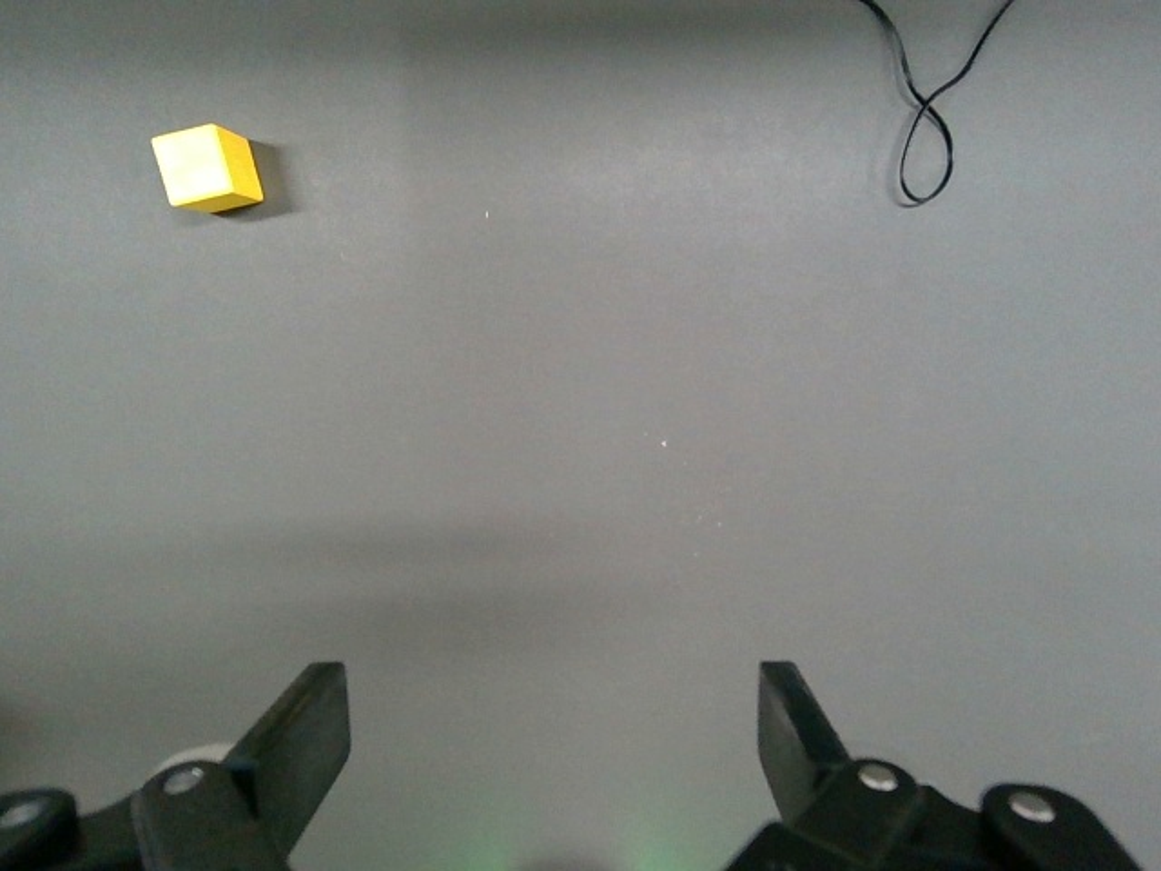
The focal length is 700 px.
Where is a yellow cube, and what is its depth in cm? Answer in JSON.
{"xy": [207, 162], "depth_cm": 51.2}
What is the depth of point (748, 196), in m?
0.546
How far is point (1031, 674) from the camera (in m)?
0.616
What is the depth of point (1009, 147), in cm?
53.4
